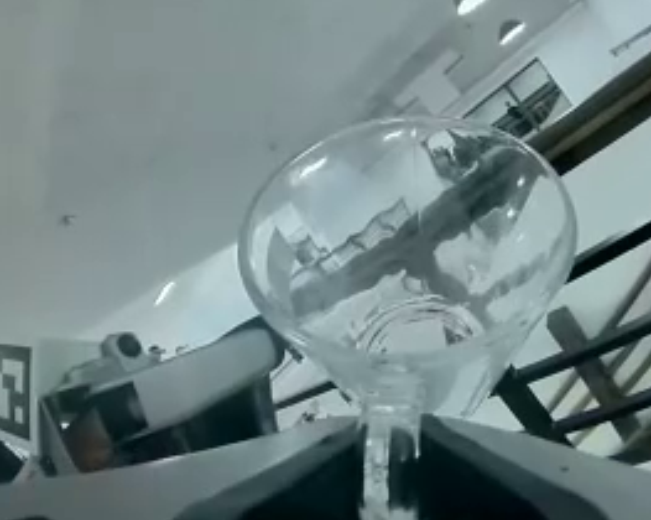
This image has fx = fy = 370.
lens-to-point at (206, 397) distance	18.5 cm
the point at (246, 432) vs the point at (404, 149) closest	the point at (404, 149)
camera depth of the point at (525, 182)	10.6 cm
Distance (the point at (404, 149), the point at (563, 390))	283.6 cm
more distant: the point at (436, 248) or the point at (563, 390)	the point at (563, 390)
